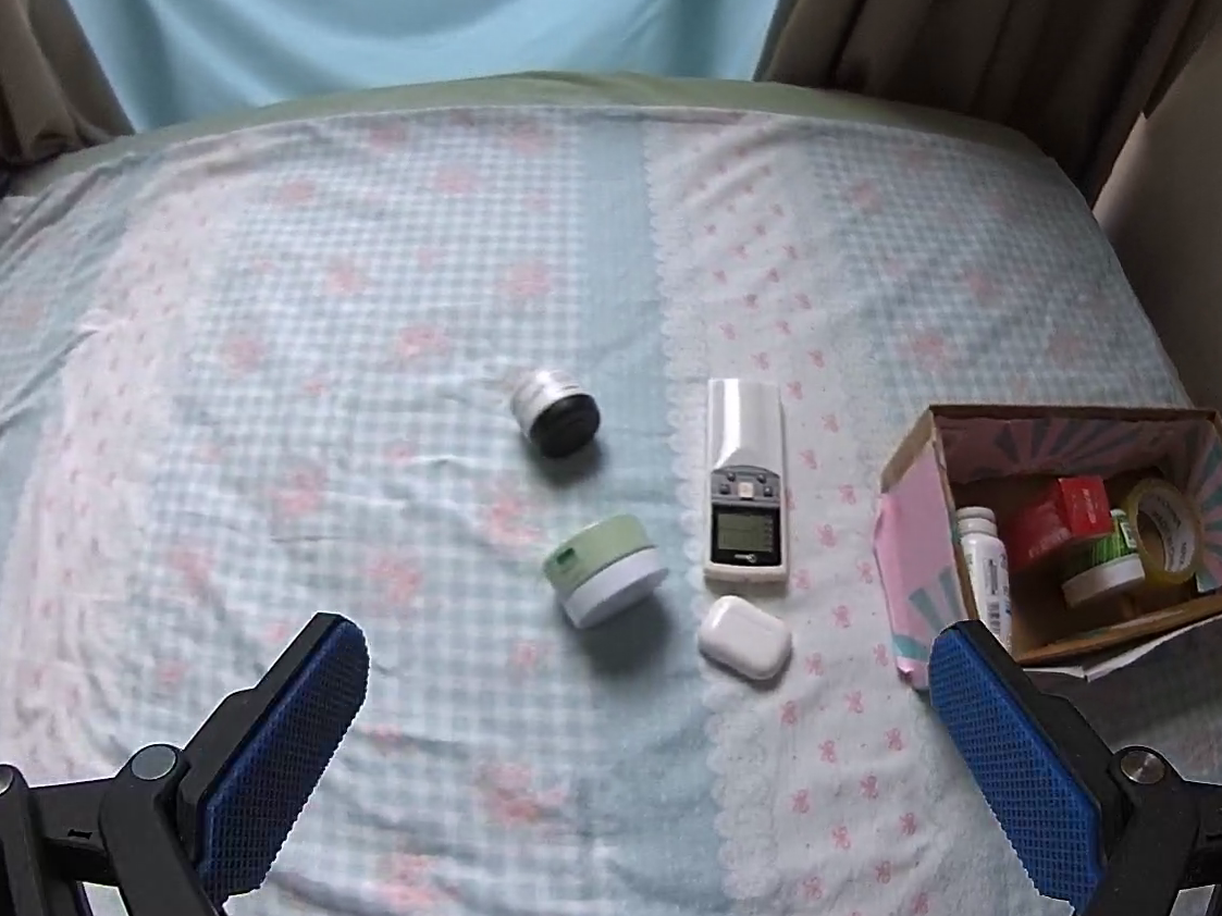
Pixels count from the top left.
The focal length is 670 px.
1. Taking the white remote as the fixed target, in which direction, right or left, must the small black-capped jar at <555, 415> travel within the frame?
right
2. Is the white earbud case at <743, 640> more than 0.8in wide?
Yes
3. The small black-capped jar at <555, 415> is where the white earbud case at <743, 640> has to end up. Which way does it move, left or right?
left
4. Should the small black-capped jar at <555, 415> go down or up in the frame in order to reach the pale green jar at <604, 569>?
down
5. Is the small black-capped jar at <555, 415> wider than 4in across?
No
